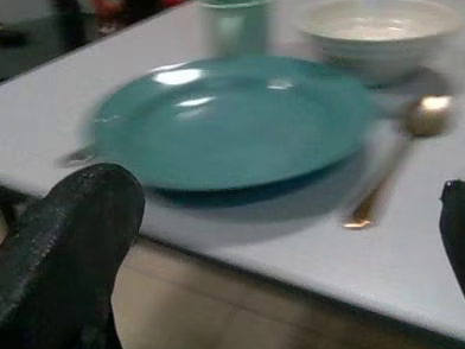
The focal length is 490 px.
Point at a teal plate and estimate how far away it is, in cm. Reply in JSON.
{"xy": [230, 121], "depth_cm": 43.5}
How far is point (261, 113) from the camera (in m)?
0.441
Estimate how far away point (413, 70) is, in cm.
52.3
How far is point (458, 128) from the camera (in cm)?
41.6
